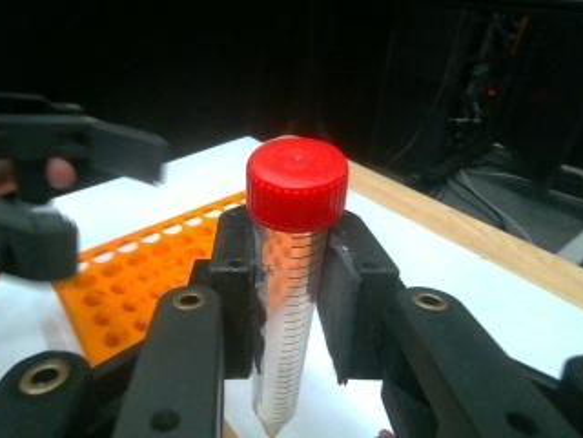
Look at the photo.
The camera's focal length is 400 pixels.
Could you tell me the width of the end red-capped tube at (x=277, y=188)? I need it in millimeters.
I'd say 20 millimeters.
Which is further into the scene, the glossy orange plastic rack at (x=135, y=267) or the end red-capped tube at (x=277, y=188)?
Looks like the glossy orange plastic rack.
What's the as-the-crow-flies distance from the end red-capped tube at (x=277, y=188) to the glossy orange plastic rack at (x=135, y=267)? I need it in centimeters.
About 28.1 centimeters.
